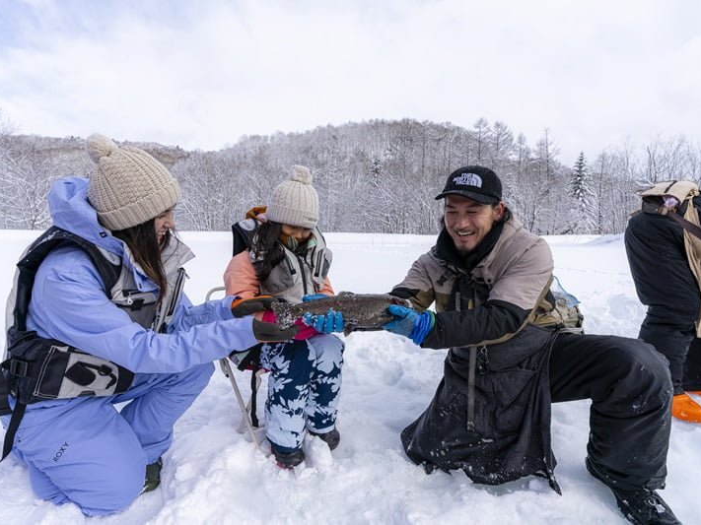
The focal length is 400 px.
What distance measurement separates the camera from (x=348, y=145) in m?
63.1

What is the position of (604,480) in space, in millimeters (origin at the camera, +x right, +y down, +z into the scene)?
(1290, 1106, 2044)

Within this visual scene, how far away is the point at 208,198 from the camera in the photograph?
36.3 meters

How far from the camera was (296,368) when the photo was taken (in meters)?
2.40

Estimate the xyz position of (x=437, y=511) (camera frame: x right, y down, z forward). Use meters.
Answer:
(0.41, 1.18, 1.89)

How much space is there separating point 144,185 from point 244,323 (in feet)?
2.88

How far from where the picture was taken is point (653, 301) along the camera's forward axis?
2.99 metres

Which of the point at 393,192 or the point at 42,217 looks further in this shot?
the point at 393,192

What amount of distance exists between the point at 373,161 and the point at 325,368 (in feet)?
152

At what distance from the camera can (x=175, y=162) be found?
151ft

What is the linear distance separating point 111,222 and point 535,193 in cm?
3940

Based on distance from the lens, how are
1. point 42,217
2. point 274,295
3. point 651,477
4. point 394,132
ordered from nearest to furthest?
point 651,477
point 274,295
point 42,217
point 394,132

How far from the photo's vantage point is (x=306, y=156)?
52.3 metres

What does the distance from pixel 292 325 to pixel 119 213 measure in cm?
105

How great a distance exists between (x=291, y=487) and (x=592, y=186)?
4705 centimetres

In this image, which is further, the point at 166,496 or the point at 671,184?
the point at 671,184

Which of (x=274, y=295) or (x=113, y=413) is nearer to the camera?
(x=113, y=413)

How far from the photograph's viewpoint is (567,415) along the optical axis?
9.06 feet

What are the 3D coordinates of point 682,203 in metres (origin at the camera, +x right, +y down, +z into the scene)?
(2.39, -0.43, 2.91)

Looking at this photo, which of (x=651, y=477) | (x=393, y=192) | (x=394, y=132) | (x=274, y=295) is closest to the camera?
(x=651, y=477)

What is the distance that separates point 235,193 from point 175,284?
36.3 m

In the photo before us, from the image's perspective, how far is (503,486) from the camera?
2.16m

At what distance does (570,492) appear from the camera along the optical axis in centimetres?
201
